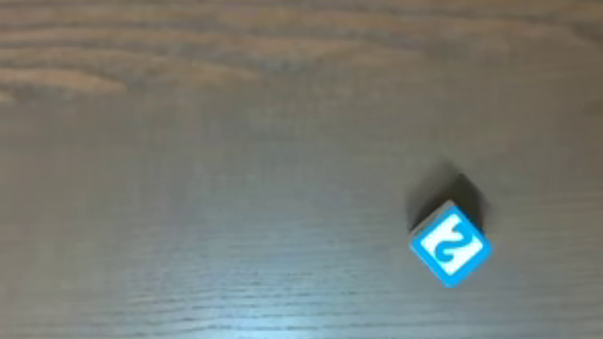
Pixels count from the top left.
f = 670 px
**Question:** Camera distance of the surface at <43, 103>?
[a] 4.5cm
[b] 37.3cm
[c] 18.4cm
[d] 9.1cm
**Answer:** b

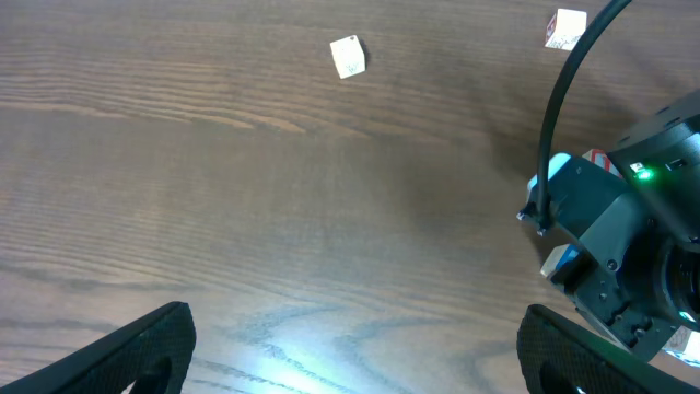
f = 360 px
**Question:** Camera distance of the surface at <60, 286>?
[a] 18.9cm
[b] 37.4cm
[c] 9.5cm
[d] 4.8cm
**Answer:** b

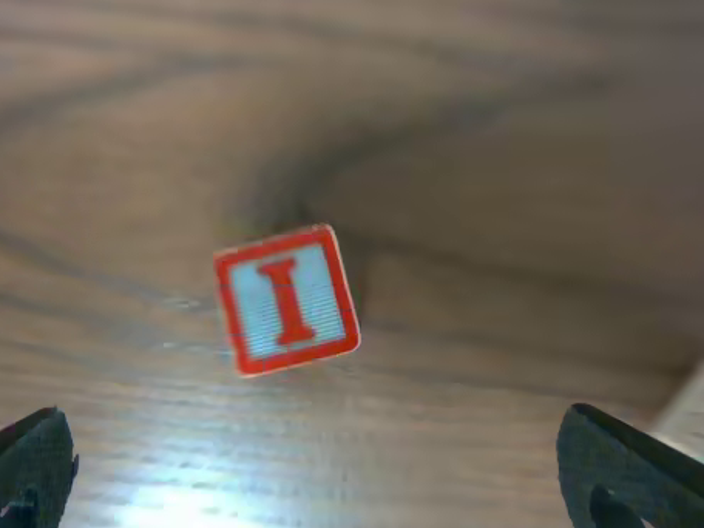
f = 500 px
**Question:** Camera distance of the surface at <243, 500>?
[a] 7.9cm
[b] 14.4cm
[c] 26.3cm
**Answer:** b

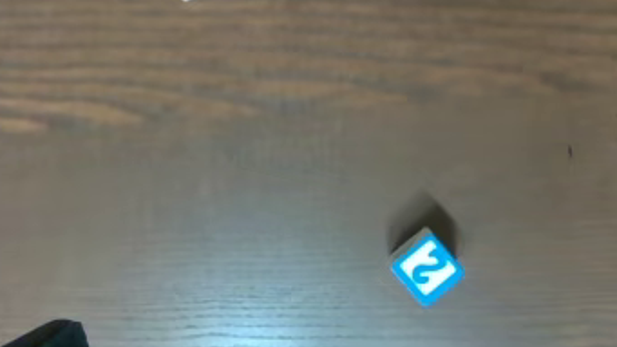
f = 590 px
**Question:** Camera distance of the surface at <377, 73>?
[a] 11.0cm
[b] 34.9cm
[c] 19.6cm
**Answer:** b

